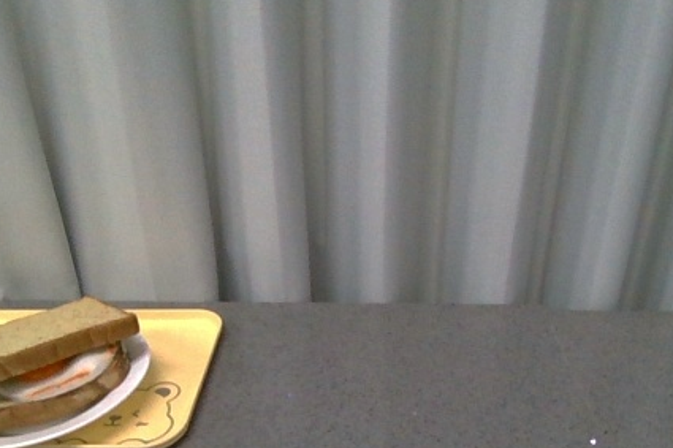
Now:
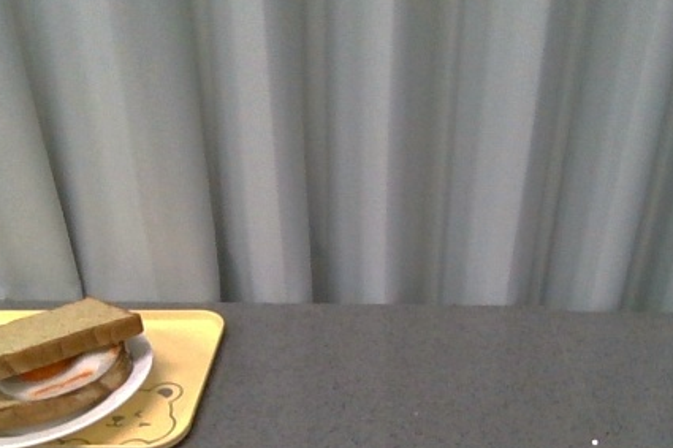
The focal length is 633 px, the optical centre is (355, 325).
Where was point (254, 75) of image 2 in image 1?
[251, 74]
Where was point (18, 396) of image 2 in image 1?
[15, 397]
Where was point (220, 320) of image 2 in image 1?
[218, 319]
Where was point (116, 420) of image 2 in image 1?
[113, 419]
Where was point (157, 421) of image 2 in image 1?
[155, 421]
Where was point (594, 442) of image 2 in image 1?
[592, 441]
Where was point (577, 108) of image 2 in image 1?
[575, 107]
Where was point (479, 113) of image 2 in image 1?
[476, 111]
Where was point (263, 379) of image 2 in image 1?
[261, 378]
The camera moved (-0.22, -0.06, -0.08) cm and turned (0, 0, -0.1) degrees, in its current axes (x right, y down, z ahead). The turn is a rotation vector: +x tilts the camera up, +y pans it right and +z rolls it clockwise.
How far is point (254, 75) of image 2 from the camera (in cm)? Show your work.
Same point in image 1: (251, 74)
Lens distortion: small
Without the rotation = (251, 74) rotated by (0, 0, 0.1) degrees = (251, 74)
Disparity in x = 251 − 254 = -3 px, too small to triangulate
Depth by eye ≈ 63.2 cm
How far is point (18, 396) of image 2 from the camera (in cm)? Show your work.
Same point in image 1: (15, 397)
Lens distortion: small
Without the rotation = (15, 397) rotated by (0, 0, 0.1) degrees = (15, 396)
Disparity in x = 15 − 18 = -3 px, too small to triangulate
Depth by eye ≈ 50.5 cm
